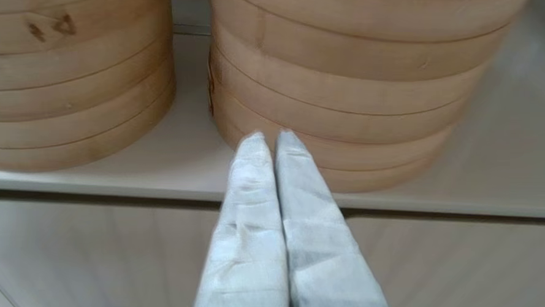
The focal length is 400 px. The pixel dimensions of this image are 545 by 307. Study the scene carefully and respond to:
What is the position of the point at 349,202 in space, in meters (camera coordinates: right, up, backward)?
(0.058, -0.037, -0.306)

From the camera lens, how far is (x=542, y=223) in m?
0.327

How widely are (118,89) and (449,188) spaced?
0.917 feet

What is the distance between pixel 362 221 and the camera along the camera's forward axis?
311mm

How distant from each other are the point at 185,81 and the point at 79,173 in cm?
15.2

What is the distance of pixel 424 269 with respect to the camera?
357mm

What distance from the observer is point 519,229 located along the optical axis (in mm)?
324

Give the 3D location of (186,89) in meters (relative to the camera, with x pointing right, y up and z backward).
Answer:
(-0.090, 0.067, -0.409)

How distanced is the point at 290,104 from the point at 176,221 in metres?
0.139

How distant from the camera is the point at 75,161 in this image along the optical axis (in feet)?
1.075

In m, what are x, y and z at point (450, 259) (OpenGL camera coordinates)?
(0.150, -0.090, -0.348)

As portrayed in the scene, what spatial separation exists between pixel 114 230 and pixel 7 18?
0.606 ft

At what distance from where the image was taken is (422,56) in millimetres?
238

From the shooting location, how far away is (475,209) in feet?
1.020

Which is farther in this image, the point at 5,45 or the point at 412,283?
the point at 412,283

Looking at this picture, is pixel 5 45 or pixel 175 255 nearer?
pixel 5 45

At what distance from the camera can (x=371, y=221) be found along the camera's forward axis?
309mm

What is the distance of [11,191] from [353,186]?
28.4cm

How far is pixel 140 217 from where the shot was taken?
0.323 meters

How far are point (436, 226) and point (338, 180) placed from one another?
85mm
